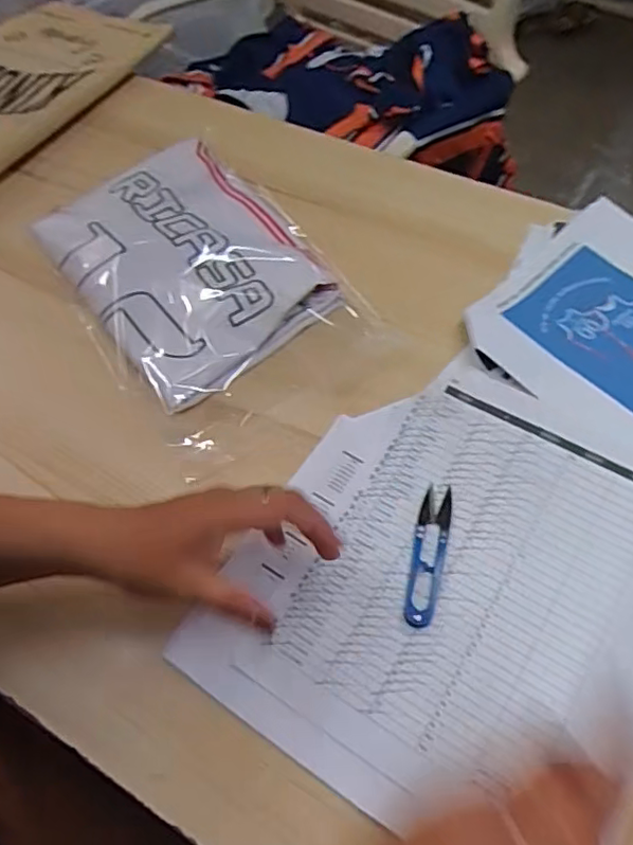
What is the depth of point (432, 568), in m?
0.44
